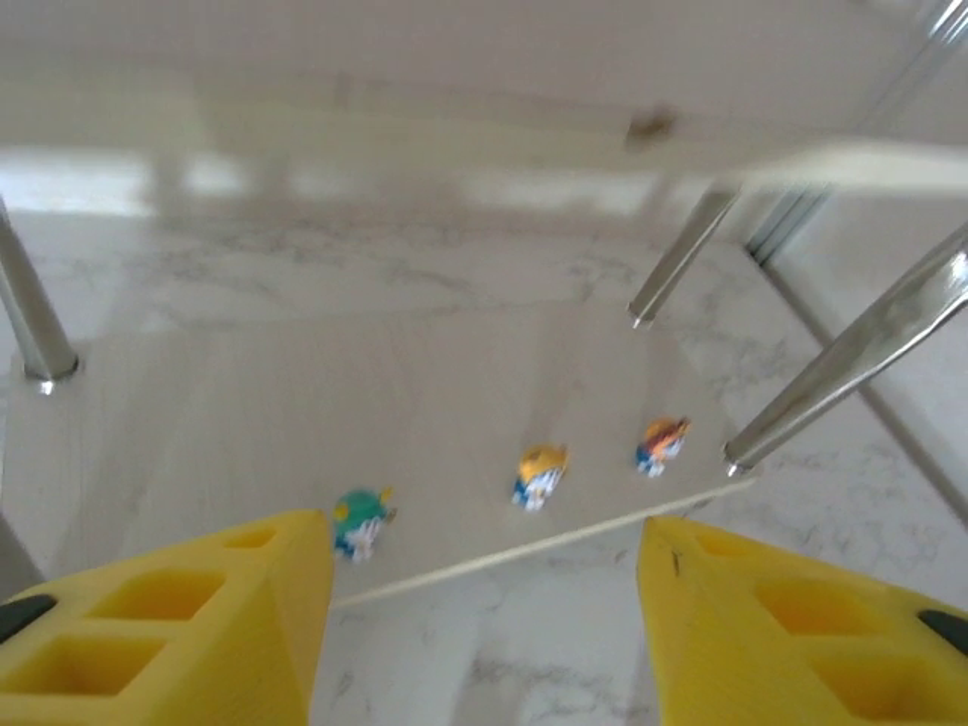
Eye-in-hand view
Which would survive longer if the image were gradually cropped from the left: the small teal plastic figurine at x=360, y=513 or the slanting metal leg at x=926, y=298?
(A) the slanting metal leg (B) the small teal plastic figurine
A

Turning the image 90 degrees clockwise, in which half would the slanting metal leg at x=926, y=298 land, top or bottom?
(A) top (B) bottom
B

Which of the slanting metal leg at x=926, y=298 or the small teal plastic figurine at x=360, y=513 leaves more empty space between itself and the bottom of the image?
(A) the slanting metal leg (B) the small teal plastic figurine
A

